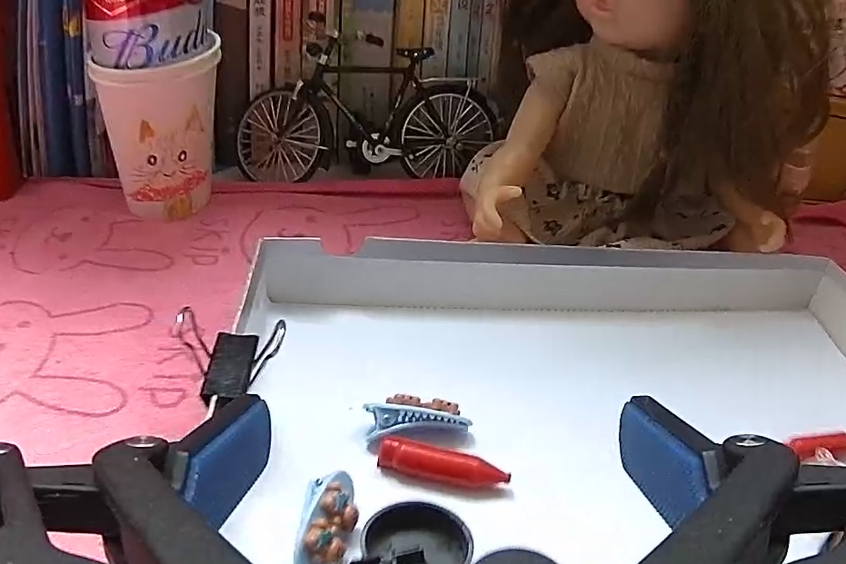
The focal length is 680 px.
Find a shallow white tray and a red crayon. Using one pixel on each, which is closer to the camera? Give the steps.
Shallow white tray: pixel (542, 340), depth ~ 30.7 cm
Red crayon: pixel (425, 462), depth ~ 22.3 cm
Compare the depths: 22.3 < 30.7
Answer: red crayon
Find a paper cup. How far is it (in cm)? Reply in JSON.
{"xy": [158, 110], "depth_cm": 33.3}
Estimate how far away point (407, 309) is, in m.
0.317
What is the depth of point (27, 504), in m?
0.071
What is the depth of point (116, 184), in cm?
40.4
